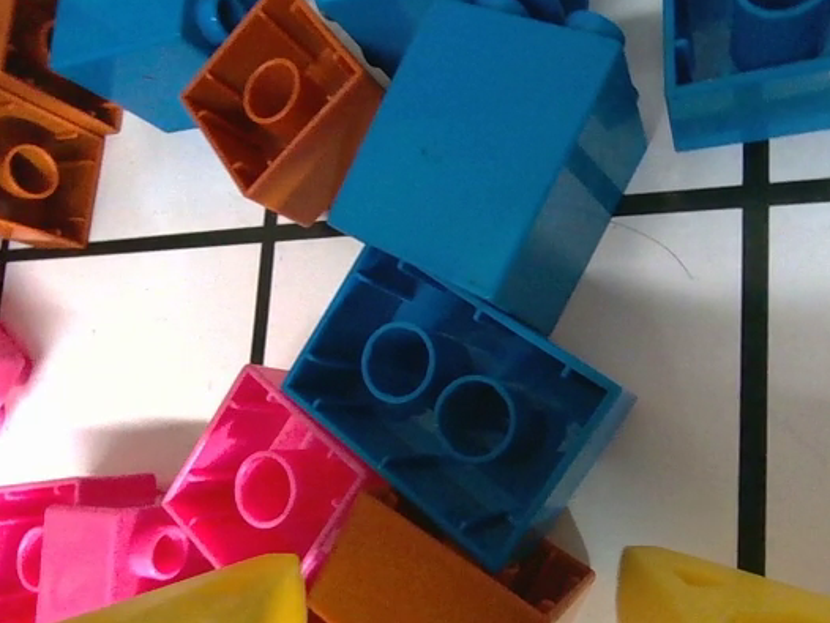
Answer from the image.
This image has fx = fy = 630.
**Question:** Trimming the picture strip by strip from its top, does the blue lego at (777, 52) survive longer than the blue brick at (502, 150)?
**Answer:** No

**Question:** If tape were laid horizontally from the left edge of the picture, which would it reach only using more tape, the orange-brown lego at (281, 100) or the blue lego at (777, 52)?
**Answer:** The blue lego

**Question:** After the blue brick at (502, 150) and the blue lego at (777, 52) trade places, the blue lego at (777, 52) ends up on which side of where it started in the image, left or right?
**Answer:** Left

